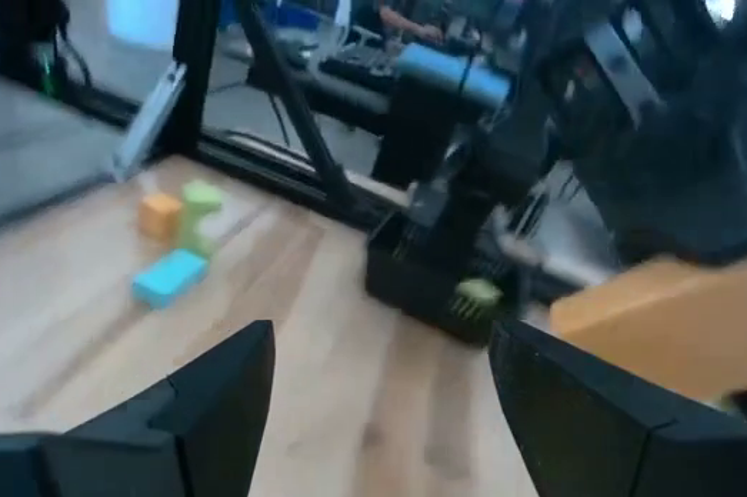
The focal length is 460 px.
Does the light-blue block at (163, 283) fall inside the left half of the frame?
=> Yes.
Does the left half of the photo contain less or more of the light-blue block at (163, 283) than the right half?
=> More.
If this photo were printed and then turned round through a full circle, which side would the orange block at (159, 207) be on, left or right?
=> Left.
